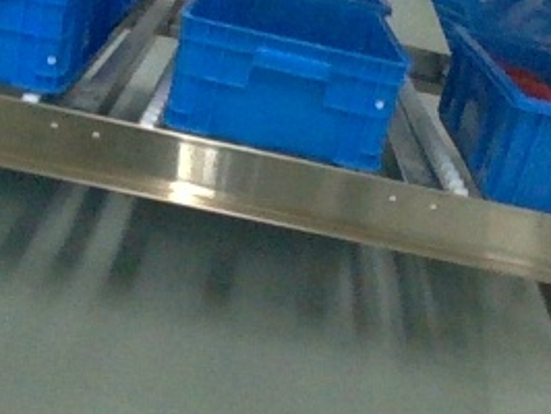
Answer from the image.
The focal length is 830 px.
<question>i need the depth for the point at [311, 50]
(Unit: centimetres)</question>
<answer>Looks like 111.9 centimeters.</answer>
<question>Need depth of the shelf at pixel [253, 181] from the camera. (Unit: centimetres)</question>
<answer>112.9 centimeters from the camera.</answer>
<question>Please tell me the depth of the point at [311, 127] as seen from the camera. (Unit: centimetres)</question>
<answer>The depth is 117.7 centimeters.</answer>
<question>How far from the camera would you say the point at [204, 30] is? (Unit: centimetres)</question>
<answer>It's 110.7 centimeters away.</answer>
